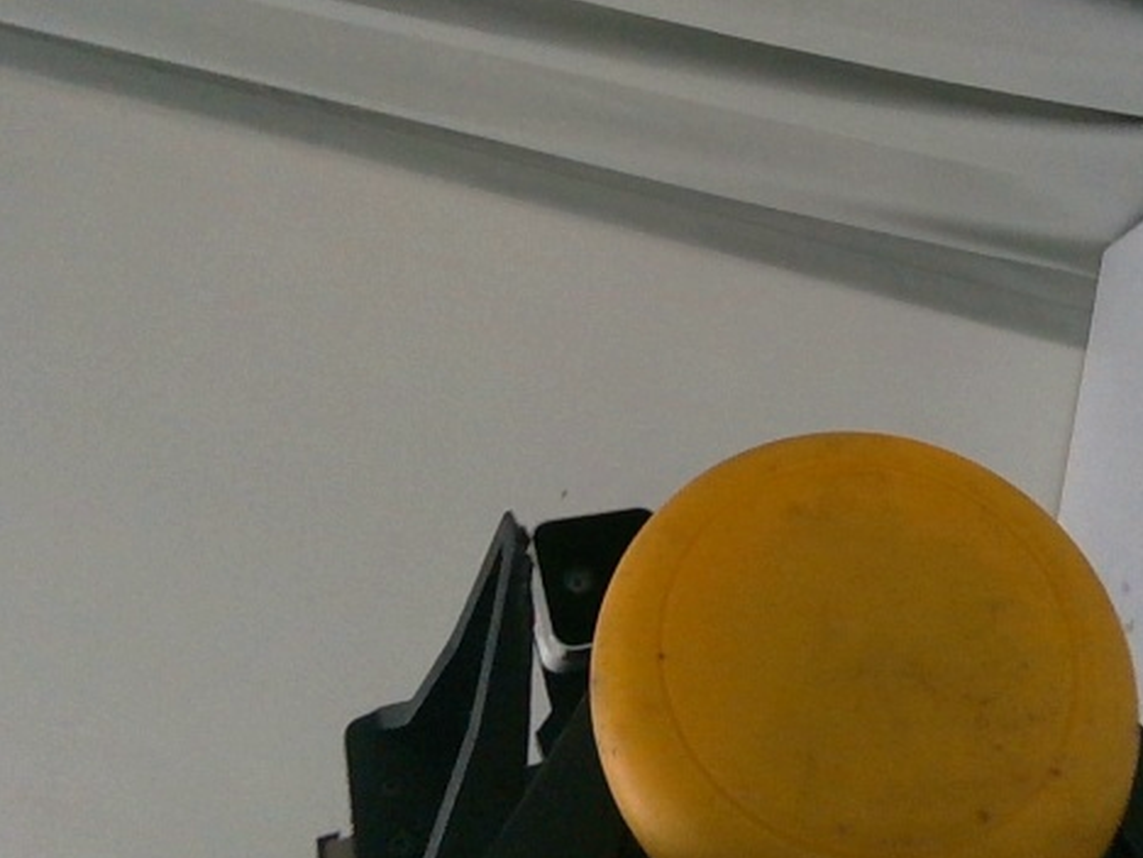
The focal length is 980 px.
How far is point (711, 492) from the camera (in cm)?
7.2
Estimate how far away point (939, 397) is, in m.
0.817
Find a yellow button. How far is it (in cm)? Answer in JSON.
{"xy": [863, 705], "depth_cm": 6.4}
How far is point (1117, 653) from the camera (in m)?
0.067
